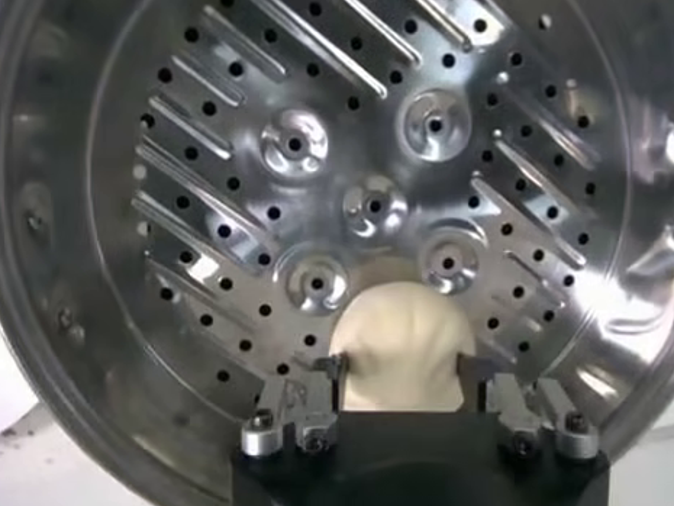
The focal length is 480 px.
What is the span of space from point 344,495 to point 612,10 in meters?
0.229

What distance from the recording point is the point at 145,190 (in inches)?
9.79

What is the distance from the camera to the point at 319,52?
23.1cm

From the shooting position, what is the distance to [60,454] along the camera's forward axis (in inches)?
17.43

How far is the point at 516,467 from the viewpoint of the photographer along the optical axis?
132 mm

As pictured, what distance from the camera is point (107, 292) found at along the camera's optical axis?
245 millimetres

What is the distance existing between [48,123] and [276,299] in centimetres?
12.9

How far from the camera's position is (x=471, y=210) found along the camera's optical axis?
24.9 cm

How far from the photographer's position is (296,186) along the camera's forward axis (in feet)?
0.811

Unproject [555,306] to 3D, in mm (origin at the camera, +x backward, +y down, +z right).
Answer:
(-262, 31, 126)

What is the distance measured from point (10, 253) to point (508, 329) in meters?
0.238

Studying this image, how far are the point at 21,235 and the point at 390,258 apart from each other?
6.44 inches

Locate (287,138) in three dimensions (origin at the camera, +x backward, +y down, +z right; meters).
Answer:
(-0.241, -0.057, -0.024)

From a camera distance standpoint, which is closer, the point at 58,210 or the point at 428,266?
the point at 58,210

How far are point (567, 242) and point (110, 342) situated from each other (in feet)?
0.793

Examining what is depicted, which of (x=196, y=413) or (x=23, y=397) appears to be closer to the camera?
(x=196, y=413)

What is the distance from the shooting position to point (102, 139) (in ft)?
0.755

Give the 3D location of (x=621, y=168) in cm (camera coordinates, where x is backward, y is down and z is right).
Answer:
(-24.1, -4.5, 15.3)

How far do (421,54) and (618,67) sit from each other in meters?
0.099

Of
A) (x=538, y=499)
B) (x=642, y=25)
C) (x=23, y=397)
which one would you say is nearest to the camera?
(x=538, y=499)

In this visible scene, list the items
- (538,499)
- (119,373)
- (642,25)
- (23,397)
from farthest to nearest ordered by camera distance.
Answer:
1. (23,397)
2. (119,373)
3. (642,25)
4. (538,499)

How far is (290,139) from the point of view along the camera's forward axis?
0.242 metres

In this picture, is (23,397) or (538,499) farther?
(23,397)
